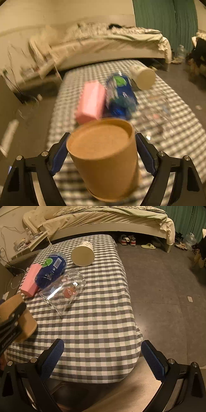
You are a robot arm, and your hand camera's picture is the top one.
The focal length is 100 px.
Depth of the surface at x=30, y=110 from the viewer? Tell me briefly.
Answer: Looks like 62.3 centimeters.
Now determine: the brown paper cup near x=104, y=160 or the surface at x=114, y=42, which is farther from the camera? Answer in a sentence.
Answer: The surface at x=114, y=42 is further.
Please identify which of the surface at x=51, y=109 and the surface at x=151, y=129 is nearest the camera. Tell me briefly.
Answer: The surface at x=151, y=129.
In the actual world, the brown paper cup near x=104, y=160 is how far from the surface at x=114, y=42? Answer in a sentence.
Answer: That's roughly 140.2 centimeters.
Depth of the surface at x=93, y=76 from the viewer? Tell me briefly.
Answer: 39.1 centimeters or so.
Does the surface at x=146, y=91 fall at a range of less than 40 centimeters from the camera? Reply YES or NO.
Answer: YES
